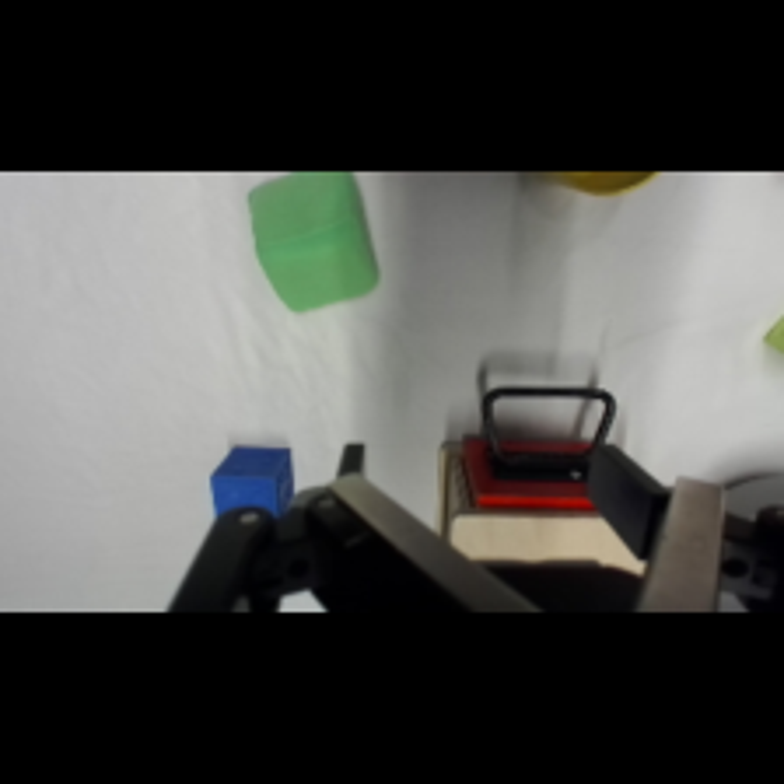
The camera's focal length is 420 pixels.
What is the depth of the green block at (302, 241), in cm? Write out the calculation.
Actual span ≈ 8.0 cm
Edge pixels: (256, 253), (364, 226)
Apparent span = √((364 − 256)² + (253 − 226)²) = 111 px
Depth = focal length × actual span ÷ apparent span = 420 × 8.0 ÷ 111 = 30.3 cm
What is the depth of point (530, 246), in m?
0.338
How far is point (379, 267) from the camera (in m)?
0.348
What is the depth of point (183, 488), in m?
0.434
